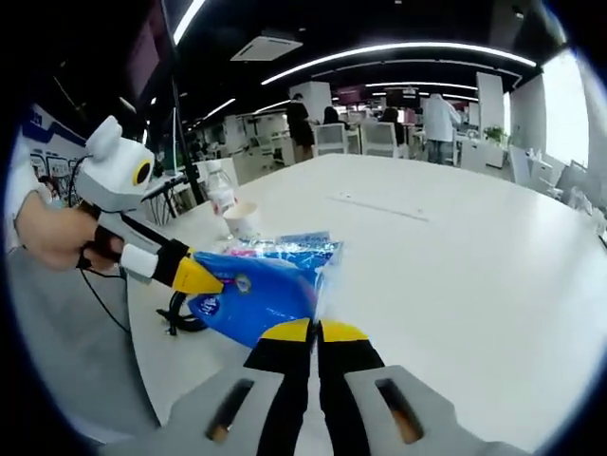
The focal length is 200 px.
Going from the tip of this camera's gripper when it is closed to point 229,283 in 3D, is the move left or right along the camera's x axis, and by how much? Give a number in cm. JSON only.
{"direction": "left", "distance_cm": 8.2}

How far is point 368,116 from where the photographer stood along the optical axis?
3053 mm

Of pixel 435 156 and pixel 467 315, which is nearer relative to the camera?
pixel 467 315

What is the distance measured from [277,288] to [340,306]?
0.421ft

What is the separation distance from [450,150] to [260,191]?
2.58 m

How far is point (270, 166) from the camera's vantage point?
15.596 feet

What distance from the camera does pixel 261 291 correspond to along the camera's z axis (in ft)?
0.48

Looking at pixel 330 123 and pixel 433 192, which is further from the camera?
pixel 330 123

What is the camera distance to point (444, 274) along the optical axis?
252mm

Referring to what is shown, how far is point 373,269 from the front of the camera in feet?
0.95

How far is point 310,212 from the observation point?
492 millimetres

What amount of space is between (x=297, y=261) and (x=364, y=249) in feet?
0.69

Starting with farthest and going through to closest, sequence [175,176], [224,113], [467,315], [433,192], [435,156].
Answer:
[224,113] → [435,156] → [175,176] → [433,192] → [467,315]

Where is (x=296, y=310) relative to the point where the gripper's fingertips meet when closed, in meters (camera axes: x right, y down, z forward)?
(-0.022, -0.001, 0.006)

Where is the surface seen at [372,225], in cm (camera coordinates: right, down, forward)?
(12.4, -1.4, 39.8)

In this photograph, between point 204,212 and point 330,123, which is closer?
point 204,212

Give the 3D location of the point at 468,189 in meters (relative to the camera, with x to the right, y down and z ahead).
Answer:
(0.519, -0.141, 0.506)

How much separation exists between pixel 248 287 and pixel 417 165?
0.89m

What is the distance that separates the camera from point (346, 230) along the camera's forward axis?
398 millimetres

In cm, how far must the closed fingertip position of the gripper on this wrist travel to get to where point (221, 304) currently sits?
9.1

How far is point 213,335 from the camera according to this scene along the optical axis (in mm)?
217

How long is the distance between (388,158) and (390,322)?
923 millimetres

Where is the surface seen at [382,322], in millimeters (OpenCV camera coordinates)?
(84, 106, 209)

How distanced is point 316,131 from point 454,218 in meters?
2.74

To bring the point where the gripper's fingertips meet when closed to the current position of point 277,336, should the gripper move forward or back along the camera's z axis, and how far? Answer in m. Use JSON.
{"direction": "back", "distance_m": 0.041}

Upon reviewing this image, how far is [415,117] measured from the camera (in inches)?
102.45

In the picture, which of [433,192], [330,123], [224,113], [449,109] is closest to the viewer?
[433,192]
